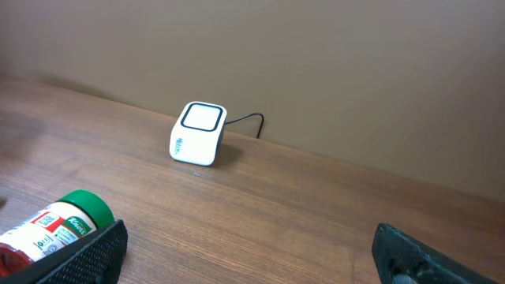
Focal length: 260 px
Prompt: To make the centring error on the jar worse, should the camera be rotated left or right?
a) right b) left
Response: a

Prompt: With a depth crop keeping only points closer than some threshold, which of the white barcode scanner or the green lid could be kept while the other is removed?
a) the green lid b) the white barcode scanner
Response: a

Prompt: A sideways reach starts at the green lid and ends at the white barcode scanner. Which image direction is that, right or left?
a) left b) right
Response: b

Prompt: If the jar were nudged toward the picture's centre line, which way would it travel, right or left?
a) left b) right
Response: b

Prompt: If something is placed just left of the green lid in the picture, is it on the side of the green lid that faces the white barcode scanner?
a) no b) yes
Response: a

Prompt: Suppose the white barcode scanner and the green lid were aligned directly in front of the lens, one behind the other. Which would hide the other, the white barcode scanner or the green lid?
a) the green lid b) the white barcode scanner
Response: a

